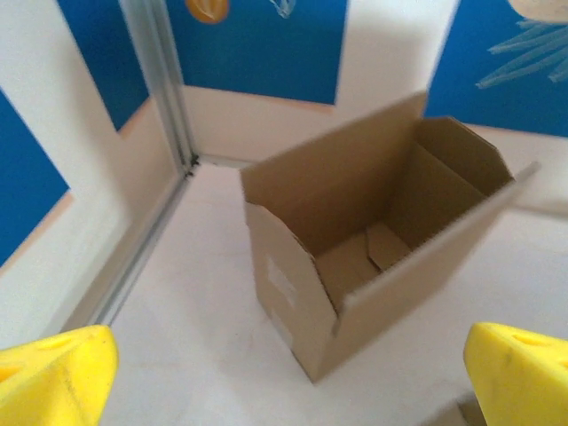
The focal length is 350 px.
Input: Tell me the distance from the viewpoint to the back box at pixel [292, 292]. Answer in cm.
Output: 30.7cm
Input: What distance separates the corner post at pixel [165, 98] from the camera? Answer in cm.
Output: 56.3cm
Input: The surface at [21, 363] closer than 5cm to the lens? (yes/no)
Output: no
Input: The surface at [342, 323] or the surface at [114, 404], which one's closer?
Output: the surface at [342, 323]
